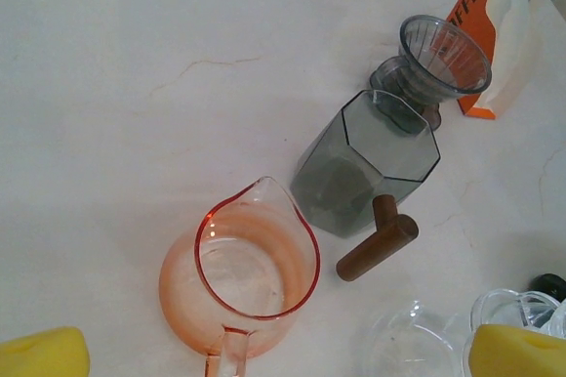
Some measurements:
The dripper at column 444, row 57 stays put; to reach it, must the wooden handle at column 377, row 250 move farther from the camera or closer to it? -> farther
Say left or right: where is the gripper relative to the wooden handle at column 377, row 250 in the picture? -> left
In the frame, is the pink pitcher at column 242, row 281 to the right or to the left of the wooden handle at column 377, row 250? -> left
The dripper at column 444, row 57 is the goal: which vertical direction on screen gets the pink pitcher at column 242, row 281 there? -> up
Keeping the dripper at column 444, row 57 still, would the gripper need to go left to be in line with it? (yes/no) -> No.
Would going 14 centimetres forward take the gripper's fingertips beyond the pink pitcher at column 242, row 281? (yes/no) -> No.
